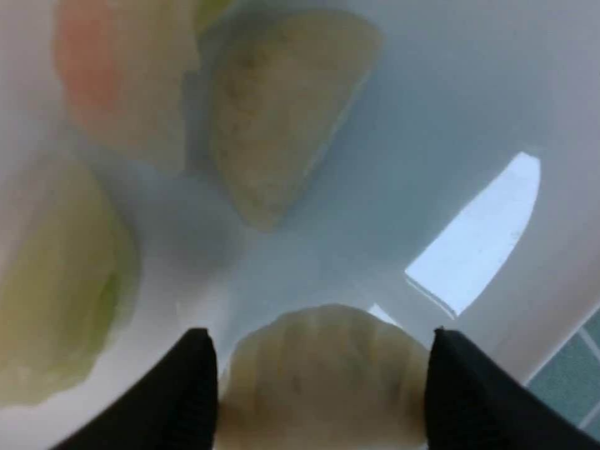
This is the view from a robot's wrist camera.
From where this photo was taken, how far away is the pale green dumpling at column 52, row 280 (inches)? 5.2 inches.
Camera distance of the cream-white dumpling at column 322, row 382 (inches)? 4.2 inches.
whether the spot at column 124, row 130 is farther from the viewer than the spot at column 464, row 395
Write 1 for yes and 0 for no. 1
Tell me how far into the scene the spot at column 265, row 261 sits, measured from the camera. Measure in inches. 5.9 inches.
What is the depth value of the spot at column 348, row 274 (inches)? 6.3 inches.
